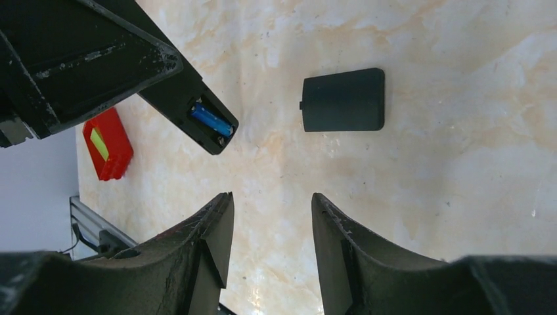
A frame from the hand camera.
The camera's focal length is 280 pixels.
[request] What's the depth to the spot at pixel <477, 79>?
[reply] About 14.2 centimetres
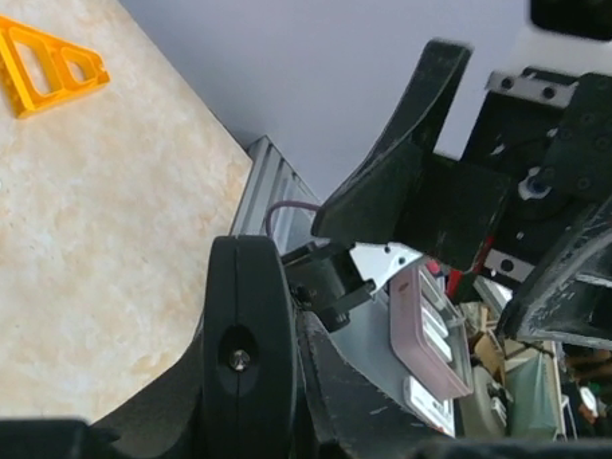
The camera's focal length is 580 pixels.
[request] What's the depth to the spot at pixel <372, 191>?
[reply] About 25.4 centimetres
